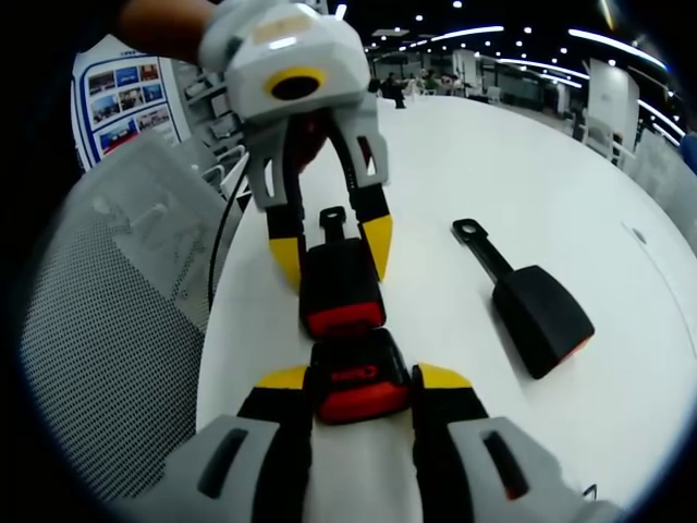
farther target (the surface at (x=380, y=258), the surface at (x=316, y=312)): the surface at (x=380, y=258)
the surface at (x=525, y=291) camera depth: 11.8 centimetres
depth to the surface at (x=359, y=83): 9.0 centimetres
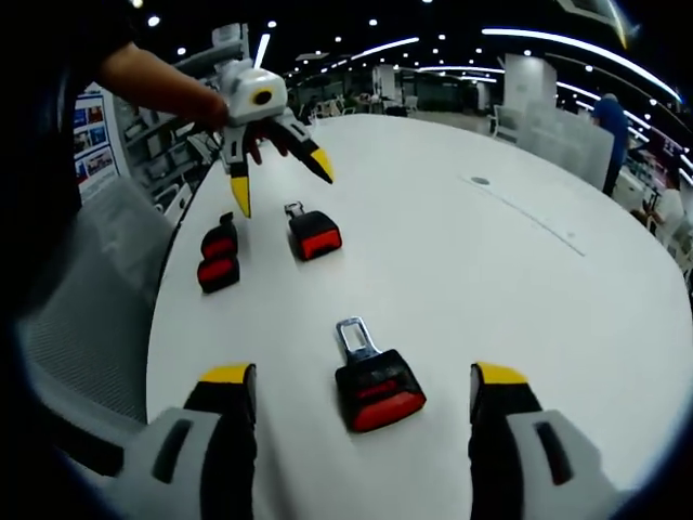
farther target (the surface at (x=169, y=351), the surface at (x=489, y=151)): the surface at (x=489, y=151)
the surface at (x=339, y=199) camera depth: 36.5 centimetres
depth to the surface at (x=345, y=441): 11.8 centimetres
